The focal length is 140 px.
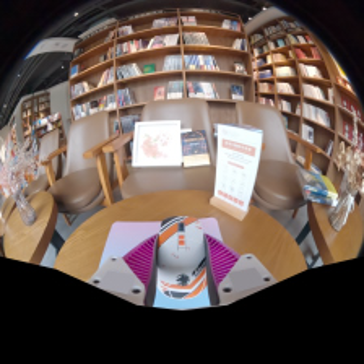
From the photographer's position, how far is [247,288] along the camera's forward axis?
0.189ft

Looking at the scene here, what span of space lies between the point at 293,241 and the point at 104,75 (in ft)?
7.31

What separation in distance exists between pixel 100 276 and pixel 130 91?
1979 mm

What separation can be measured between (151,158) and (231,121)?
60.55 inches

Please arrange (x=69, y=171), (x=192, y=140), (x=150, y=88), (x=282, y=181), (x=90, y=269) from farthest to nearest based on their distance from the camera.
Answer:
1. (x=150, y=88)
2. (x=69, y=171)
3. (x=192, y=140)
4. (x=282, y=181)
5. (x=90, y=269)

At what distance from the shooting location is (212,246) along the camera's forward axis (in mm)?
121

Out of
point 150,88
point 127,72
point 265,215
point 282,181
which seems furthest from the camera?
point 150,88

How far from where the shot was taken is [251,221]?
0.32 metres

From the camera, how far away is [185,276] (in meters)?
0.12

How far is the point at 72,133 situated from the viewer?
832 mm

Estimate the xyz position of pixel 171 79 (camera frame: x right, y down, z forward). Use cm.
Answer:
(-14.4, -137.1, 153.2)

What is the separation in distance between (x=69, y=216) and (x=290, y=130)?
3.57 m

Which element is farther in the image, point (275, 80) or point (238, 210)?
point (275, 80)

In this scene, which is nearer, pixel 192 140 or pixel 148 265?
pixel 148 265

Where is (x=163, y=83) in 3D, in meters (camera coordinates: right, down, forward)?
(-0.255, -1.320, 1.577)

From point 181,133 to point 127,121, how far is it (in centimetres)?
115.8

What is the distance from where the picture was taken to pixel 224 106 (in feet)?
5.63

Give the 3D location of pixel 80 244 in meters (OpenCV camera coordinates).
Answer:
(-0.257, 0.159, 0.260)

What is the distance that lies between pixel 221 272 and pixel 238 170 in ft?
0.83

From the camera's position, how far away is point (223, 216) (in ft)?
1.12

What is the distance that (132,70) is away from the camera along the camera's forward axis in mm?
1232

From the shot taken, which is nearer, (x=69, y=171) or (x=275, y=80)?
(x=69, y=171)

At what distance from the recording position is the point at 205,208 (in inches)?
14.55
